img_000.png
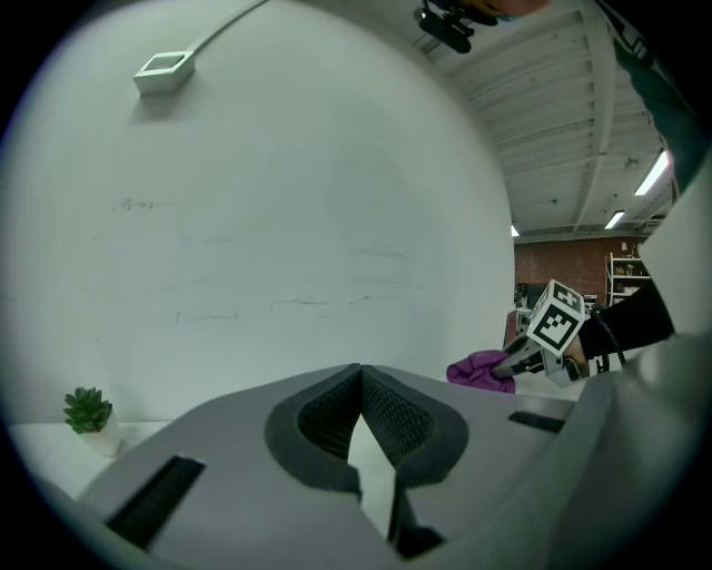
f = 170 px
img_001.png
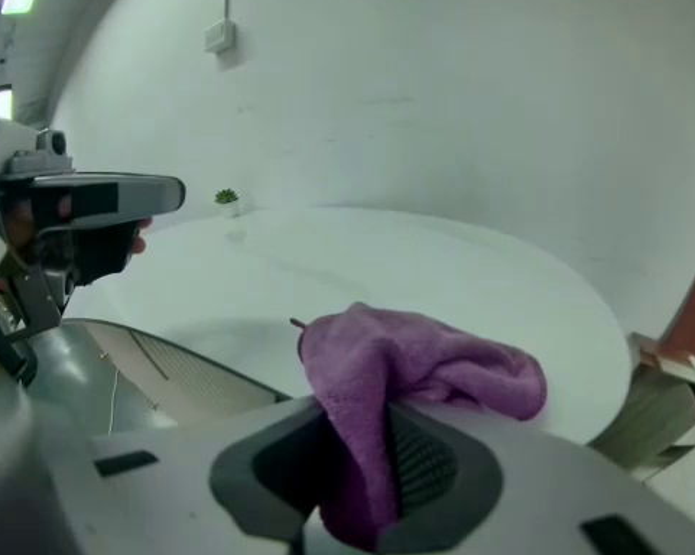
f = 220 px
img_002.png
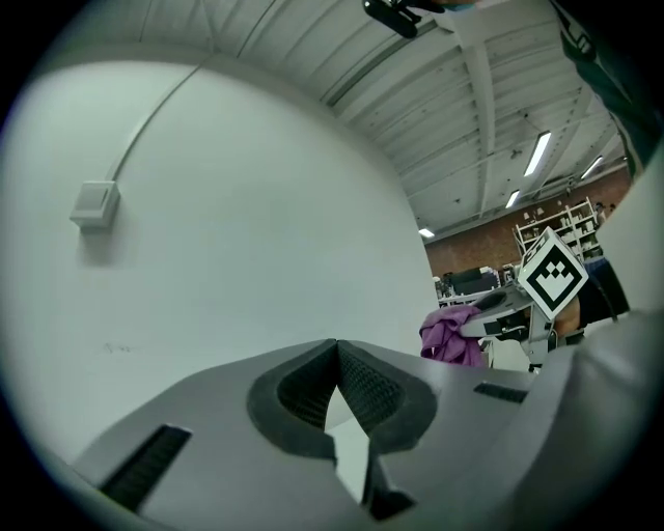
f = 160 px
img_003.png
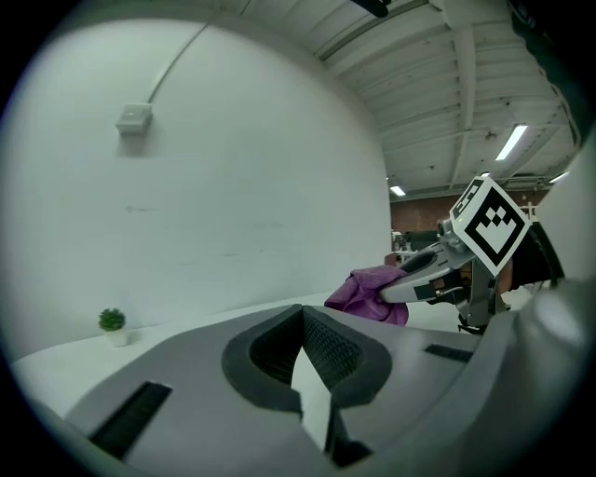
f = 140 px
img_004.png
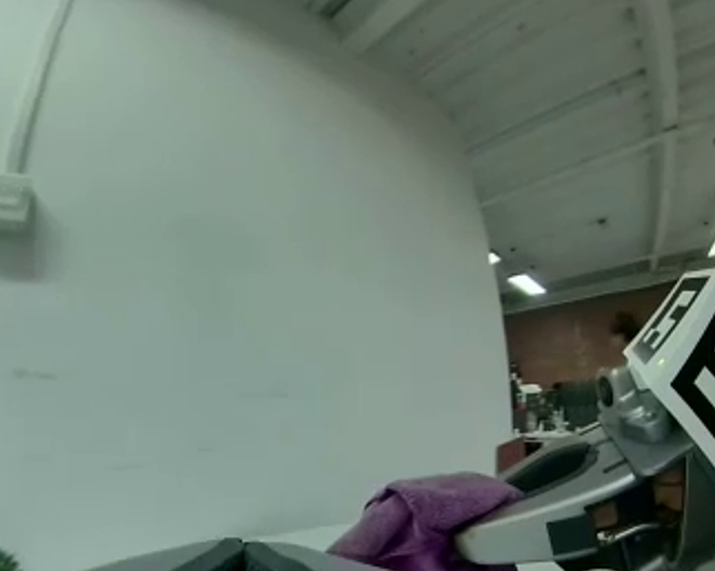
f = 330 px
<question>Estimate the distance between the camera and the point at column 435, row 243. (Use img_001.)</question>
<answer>339 millimeters</answer>
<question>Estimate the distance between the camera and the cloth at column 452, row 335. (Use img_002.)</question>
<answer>195 millimeters</answer>
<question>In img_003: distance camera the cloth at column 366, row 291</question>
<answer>167 millimeters</answer>
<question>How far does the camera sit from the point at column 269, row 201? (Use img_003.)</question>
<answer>491 millimeters</answer>
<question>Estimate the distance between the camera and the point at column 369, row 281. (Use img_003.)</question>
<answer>162 millimeters</answer>
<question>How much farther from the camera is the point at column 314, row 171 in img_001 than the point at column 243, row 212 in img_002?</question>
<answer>220 millimeters</answer>
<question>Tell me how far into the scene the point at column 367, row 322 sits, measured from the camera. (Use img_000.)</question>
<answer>307 millimeters</answer>
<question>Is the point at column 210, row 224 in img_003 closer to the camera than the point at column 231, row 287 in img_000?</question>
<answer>no</answer>
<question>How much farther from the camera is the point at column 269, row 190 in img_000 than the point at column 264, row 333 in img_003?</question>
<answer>149 millimeters</answer>
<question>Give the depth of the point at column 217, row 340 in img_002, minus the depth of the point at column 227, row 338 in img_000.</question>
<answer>62 millimeters</answer>
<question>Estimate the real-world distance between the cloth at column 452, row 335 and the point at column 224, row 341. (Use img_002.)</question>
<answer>409 millimeters</answer>
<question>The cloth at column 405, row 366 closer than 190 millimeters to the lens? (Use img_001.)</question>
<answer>yes</answer>
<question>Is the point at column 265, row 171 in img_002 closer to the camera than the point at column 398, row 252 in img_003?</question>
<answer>yes</answer>
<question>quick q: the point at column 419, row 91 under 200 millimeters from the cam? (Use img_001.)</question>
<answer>no</answer>
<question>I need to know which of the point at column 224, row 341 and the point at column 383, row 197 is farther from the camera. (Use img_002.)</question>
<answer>the point at column 383, row 197</answer>
